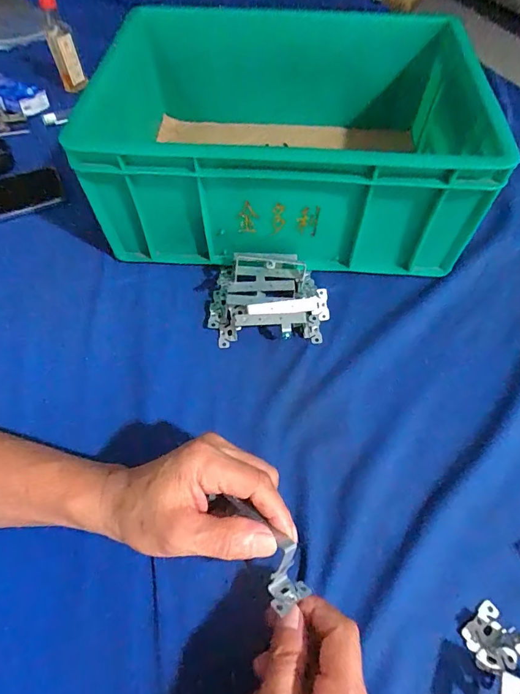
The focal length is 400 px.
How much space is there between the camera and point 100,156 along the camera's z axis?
0.345m

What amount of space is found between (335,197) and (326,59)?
0.852ft

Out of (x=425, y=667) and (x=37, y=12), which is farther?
(x=37, y=12)

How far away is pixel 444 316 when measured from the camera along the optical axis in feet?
1.385

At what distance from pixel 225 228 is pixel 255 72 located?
0.235m

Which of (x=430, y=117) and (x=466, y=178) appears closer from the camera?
(x=466, y=178)

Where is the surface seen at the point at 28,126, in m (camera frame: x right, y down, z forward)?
(-0.333, -0.317, 0.581)

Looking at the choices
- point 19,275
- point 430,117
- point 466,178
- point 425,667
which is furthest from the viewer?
point 430,117

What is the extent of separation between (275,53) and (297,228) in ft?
0.768

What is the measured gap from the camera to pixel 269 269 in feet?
1.386

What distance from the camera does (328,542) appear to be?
307 mm

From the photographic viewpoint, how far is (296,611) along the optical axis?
24.9 centimetres

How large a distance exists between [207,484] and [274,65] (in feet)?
1.652

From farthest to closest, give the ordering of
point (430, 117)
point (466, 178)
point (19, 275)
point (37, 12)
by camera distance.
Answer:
point (37, 12) > point (430, 117) > point (19, 275) > point (466, 178)

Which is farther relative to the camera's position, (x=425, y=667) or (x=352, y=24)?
(x=352, y=24)

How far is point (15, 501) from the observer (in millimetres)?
278

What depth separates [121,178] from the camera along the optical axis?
1.194 feet

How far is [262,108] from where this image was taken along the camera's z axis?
1.880 ft

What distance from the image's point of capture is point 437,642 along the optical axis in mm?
274

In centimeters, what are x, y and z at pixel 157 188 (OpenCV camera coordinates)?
(-9.6, -14.9, 37.8)

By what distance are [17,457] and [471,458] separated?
0.360 metres

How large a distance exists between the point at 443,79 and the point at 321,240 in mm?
282

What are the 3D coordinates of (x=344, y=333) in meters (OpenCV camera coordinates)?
(0.090, -0.014, 0.419)
